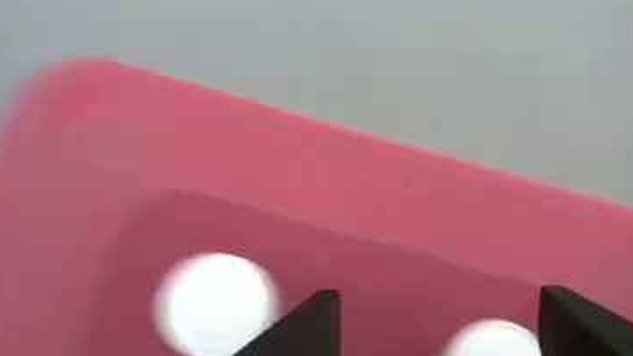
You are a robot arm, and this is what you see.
the white cap @ x=217, y=295 lateral side = Left
